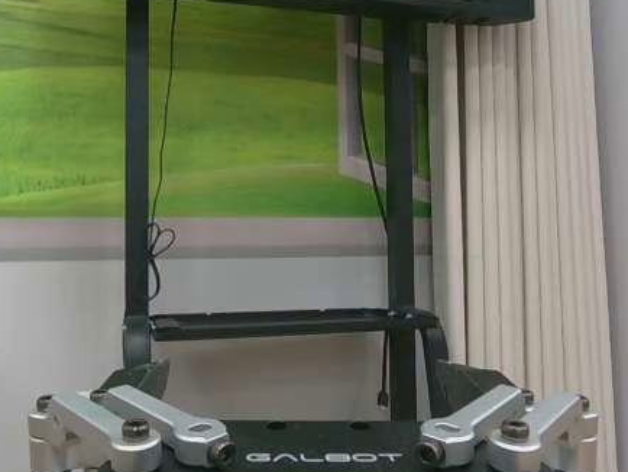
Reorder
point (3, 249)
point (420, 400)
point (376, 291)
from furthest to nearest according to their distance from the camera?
1. point (376, 291)
2. point (420, 400)
3. point (3, 249)

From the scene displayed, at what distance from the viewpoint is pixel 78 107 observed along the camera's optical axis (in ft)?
3.559

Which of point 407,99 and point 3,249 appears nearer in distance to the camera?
point 3,249

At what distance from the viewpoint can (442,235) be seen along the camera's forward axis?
1191mm

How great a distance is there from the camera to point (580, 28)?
4.105 feet

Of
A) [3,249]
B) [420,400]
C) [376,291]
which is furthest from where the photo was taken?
[376,291]

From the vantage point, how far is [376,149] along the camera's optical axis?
1.246 m

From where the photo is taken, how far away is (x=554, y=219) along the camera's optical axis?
1.213 m

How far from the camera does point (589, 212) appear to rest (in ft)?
4.055

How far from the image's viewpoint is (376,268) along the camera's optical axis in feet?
4.090

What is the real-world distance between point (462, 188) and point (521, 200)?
0.131m

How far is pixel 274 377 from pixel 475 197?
55.2 cm

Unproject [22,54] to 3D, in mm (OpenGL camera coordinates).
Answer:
(-562, 351, -1059)

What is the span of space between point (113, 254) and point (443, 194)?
675mm

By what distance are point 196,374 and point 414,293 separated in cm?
50.2

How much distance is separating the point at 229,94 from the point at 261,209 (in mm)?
246

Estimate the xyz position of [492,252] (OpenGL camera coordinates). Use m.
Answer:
(0.360, -0.034, -1.171)

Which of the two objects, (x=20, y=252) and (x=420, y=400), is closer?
(x=20, y=252)

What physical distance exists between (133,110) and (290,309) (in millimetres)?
505

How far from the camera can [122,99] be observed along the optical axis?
3.597 ft

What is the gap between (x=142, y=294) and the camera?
3.182ft

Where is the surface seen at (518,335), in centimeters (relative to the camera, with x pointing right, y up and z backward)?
(41.5, -20.2, -117.8)
